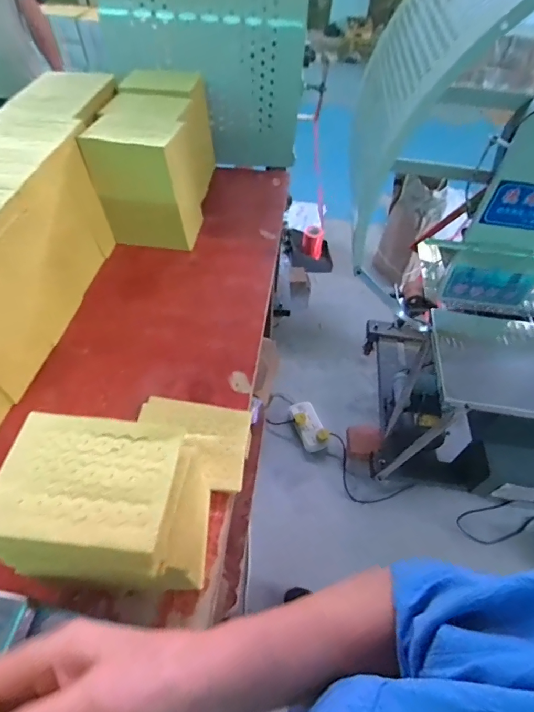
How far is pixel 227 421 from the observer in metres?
0.594

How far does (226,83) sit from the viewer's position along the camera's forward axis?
3.182 feet

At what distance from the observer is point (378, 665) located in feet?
0.950

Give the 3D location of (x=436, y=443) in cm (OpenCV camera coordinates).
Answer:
(54.4, 28.1, 130.2)

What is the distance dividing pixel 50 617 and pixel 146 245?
67.2 cm

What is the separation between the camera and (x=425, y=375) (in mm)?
1210

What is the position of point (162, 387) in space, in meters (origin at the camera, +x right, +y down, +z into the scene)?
(-0.166, 0.049, 0.641)

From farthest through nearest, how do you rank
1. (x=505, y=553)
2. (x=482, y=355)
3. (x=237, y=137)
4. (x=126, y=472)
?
(x=505, y=553) → (x=482, y=355) → (x=237, y=137) → (x=126, y=472)

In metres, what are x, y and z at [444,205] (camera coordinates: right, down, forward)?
(0.739, -0.626, 1.686)

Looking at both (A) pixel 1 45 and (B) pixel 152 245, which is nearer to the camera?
(B) pixel 152 245

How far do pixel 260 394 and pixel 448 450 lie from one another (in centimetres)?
90.8

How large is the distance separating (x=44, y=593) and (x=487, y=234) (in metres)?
1.216

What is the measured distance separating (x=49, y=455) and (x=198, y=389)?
0.276 metres

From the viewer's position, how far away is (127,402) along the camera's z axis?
622 mm

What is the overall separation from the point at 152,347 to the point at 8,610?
40.1 centimetres

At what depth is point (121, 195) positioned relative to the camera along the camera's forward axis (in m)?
0.774

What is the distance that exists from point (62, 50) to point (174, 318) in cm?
234.4

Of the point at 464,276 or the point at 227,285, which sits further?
the point at 464,276

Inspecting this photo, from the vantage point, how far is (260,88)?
0.966 m

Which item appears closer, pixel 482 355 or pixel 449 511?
pixel 482 355

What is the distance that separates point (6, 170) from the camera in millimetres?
614

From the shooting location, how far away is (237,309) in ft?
2.451

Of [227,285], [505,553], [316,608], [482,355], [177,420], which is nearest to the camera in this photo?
[316,608]
